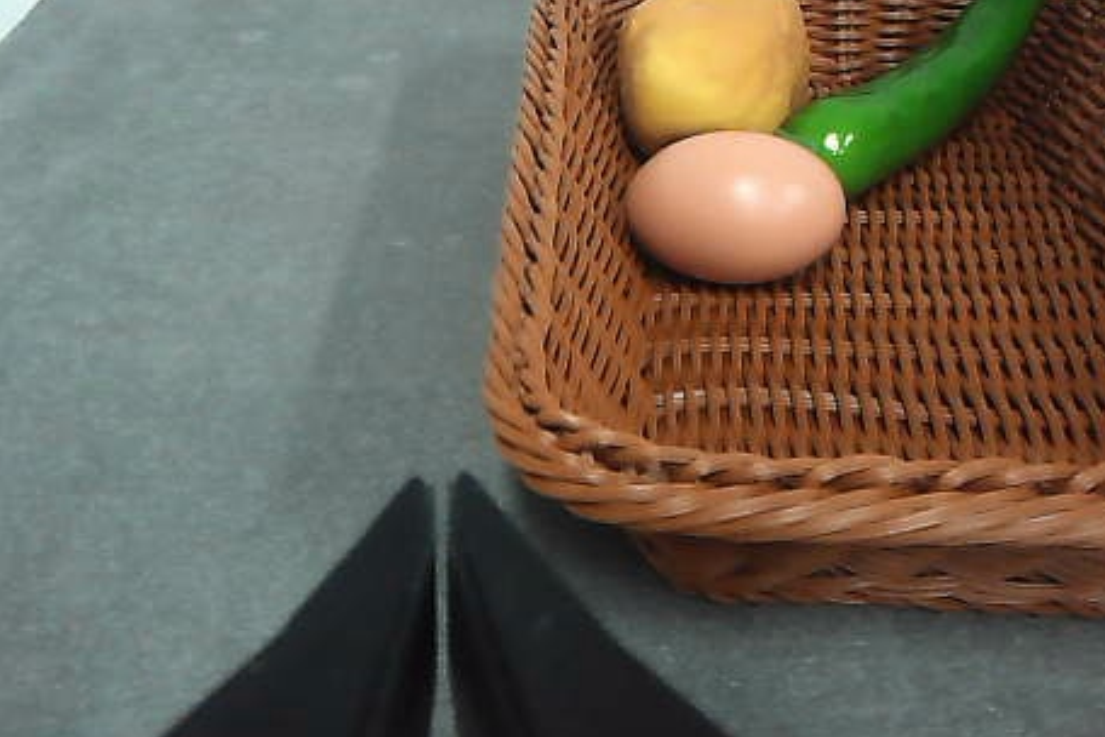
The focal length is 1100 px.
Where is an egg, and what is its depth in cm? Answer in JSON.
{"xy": [733, 204], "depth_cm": 29.8}
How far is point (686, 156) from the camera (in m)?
0.310
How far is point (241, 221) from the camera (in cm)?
39.8
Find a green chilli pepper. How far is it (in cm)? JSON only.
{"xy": [868, 132], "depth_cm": 33.5}
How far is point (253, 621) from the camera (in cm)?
25.2
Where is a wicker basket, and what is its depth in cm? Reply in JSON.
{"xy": [943, 418], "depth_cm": 27.3}
